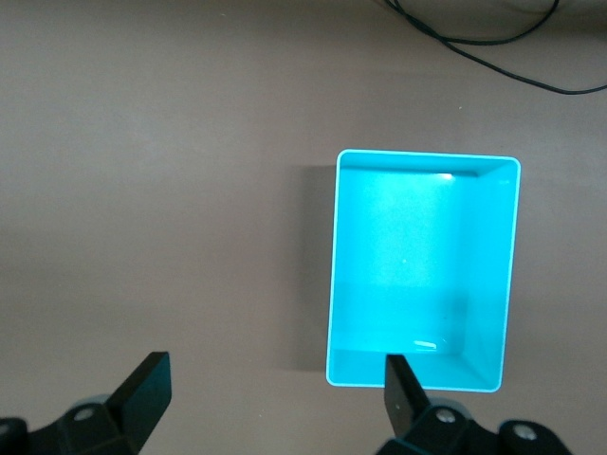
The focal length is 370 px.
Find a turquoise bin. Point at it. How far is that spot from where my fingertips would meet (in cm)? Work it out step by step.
Where the fingertips would meet: pixel (281, 362), depth ~ 16.4 cm
Turquoise bin: pixel (424, 227), depth ~ 58.3 cm
Forward = object depth - fingertip depth = 58.3 - 16.4 = 41.9 cm
Right of the fingertips ~ 19.9 cm
Down from the fingertips ~ -6.1 cm
Distance = sqrt(forward**2 + right**2 + down**2) = sqrt(41.9**2 + 19.9**2 + (-6.1)**2) = 46.8 cm
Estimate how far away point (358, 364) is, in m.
0.55
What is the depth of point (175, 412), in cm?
61.3
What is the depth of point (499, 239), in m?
0.51
